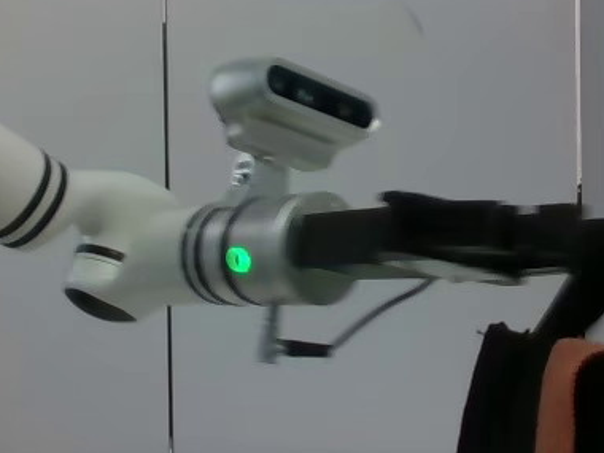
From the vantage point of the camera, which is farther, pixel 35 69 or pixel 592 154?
pixel 592 154

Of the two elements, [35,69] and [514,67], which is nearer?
[35,69]

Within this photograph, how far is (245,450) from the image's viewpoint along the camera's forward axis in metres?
0.918

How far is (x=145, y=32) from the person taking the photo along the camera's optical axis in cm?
88.0

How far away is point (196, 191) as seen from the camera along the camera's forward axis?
2.946 feet

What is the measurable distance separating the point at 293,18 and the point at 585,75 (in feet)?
0.991

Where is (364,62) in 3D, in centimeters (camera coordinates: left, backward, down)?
(-6.1, -93.0, -15.9)

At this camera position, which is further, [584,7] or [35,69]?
[584,7]

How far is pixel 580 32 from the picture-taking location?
3.207 ft

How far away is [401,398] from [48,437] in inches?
13.25

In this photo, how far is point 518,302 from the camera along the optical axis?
978 mm

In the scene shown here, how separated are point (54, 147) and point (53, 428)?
0.836 feet

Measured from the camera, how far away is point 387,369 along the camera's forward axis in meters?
0.948

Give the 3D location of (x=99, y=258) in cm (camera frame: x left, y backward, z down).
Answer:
(11.8, -55.9, 1.8)

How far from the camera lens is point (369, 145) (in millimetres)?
935

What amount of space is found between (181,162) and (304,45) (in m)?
0.163

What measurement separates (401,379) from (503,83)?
0.311 meters

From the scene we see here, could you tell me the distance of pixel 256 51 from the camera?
0.905 metres

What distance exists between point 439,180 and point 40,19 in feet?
1.335

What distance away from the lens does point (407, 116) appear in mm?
942

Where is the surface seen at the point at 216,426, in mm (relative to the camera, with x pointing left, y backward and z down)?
(80, -911, 189)
